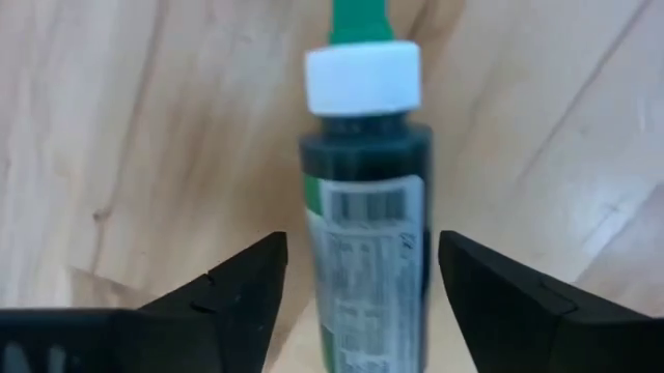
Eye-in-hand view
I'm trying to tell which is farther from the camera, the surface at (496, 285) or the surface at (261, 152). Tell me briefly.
The surface at (261, 152) is further.
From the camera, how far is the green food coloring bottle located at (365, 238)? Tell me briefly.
About 80 mm.
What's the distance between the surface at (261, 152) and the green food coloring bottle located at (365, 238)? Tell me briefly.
Somewhere around 45 mm.
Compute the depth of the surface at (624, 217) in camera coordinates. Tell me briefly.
The camera is 115 mm from the surface at (624, 217).
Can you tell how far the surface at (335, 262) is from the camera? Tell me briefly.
That's 85 mm.
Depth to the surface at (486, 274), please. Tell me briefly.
77 mm, roughly.
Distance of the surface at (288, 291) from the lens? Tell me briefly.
Estimated at 124 mm.
